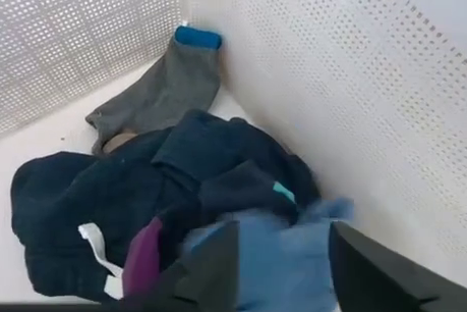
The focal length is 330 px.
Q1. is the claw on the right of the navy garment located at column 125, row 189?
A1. Yes

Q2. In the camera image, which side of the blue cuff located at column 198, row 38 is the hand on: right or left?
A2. Right

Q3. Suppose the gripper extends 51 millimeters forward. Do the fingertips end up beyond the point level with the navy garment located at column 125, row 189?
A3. No

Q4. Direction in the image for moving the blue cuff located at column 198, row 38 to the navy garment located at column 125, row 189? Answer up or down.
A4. Down

